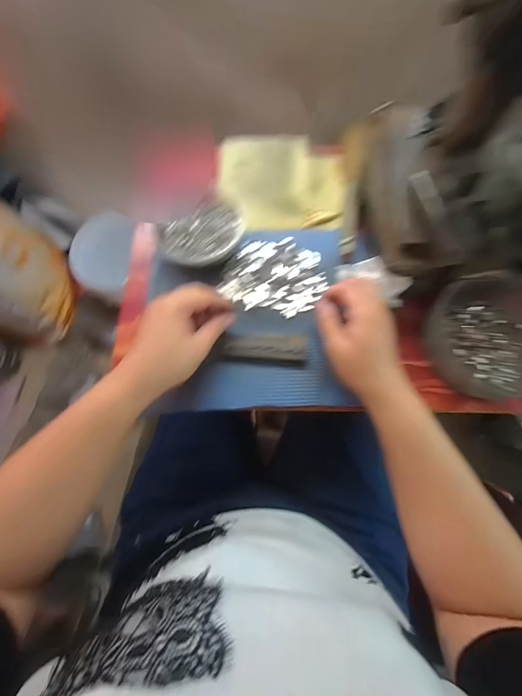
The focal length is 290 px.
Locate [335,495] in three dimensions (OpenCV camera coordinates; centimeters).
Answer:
(11.3, 22.2, 44.2)

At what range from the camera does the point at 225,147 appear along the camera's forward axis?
436 millimetres

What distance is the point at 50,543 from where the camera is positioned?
0.862 feet

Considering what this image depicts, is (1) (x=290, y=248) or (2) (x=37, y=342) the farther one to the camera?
(2) (x=37, y=342)

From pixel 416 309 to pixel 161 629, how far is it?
369 millimetres

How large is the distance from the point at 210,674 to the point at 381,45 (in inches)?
25.63

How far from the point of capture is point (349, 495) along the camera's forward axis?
1.433ft

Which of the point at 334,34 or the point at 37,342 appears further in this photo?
the point at 37,342

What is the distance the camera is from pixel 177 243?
0.355 metres

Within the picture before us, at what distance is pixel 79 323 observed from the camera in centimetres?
91.5

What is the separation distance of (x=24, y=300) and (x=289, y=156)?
75.9 cm

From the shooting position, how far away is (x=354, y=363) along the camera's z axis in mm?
280

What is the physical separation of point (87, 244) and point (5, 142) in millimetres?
282

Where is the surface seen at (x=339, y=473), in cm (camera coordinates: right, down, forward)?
(12.2, 19.4, 45.1)

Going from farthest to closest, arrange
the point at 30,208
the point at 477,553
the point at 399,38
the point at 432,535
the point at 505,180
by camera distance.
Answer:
the point at 30,208 → the point at 399,38 → the point at 505,180 → the point at 432,535 → the point at 477,553

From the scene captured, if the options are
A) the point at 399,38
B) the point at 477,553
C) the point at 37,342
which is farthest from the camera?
the point at 37,342

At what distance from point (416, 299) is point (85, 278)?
35.80 inches

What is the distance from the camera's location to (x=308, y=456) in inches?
18.45

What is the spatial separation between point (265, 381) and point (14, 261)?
0.775 metres

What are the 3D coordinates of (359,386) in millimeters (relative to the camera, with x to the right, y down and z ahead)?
(96, 37, 283)

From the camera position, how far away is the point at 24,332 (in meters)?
0.827

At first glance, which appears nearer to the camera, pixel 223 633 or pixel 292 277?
pixel 223 633

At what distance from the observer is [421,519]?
27.0 centimetres
